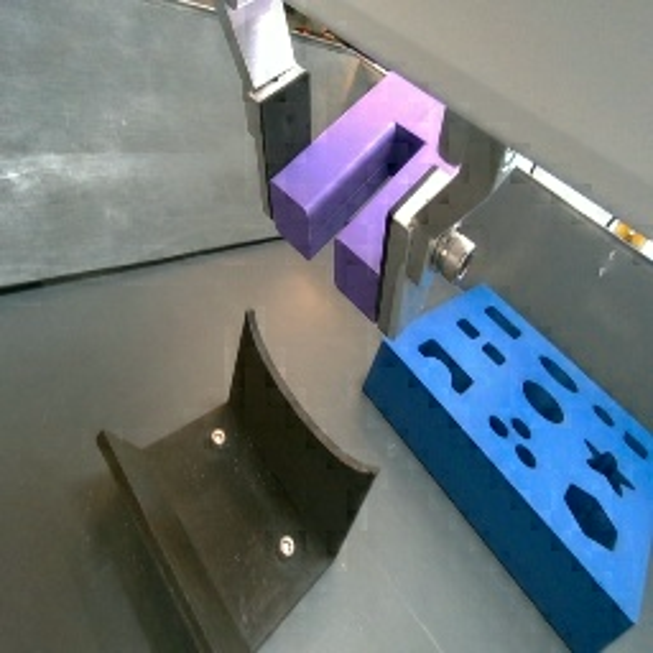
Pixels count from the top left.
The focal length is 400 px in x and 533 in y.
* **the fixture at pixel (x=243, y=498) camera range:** 26.6 cm.
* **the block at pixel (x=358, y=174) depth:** 15.5 cm.
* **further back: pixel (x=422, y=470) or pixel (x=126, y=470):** Pixel (x=422, y=470).
